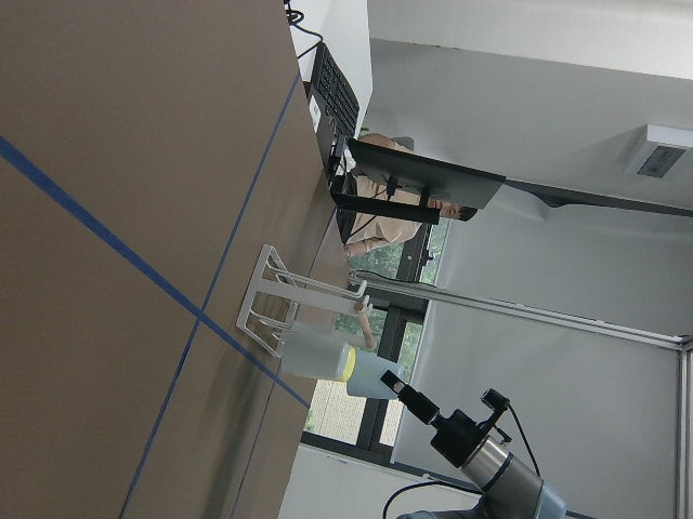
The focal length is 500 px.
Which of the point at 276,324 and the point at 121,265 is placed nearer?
the point at 121,265

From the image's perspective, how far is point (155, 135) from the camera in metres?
0.45

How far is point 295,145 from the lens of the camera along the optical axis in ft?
2.64

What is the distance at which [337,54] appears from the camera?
1266 mm

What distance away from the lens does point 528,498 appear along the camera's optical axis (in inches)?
26.82

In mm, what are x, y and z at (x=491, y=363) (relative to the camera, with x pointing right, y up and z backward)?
(753, -532, -2635)

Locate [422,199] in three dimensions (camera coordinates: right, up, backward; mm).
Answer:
(187, 156, -1246)

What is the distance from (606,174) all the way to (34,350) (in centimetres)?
297.1

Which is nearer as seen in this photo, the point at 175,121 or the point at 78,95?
the point at 78,95

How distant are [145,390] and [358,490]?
6.313 ft

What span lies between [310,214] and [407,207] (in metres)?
0.35

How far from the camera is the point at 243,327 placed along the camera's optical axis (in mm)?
725

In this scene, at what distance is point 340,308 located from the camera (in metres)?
0.71

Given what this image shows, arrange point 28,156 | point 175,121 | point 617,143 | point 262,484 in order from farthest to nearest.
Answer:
point 617,143
point 262,484
point 175,121
point 28,156

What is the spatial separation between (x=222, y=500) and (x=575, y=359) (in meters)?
2.26

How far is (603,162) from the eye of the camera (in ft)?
8.79

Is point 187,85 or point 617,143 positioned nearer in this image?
point 187,85

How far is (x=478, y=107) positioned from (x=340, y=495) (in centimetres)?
196.3

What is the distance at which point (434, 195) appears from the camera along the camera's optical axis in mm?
1248

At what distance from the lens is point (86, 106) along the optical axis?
361mm

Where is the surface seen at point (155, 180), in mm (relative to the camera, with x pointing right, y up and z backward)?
(-175, 75, -461)

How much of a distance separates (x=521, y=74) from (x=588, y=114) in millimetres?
408

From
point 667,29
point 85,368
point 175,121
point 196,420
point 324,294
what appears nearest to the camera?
point 85,368
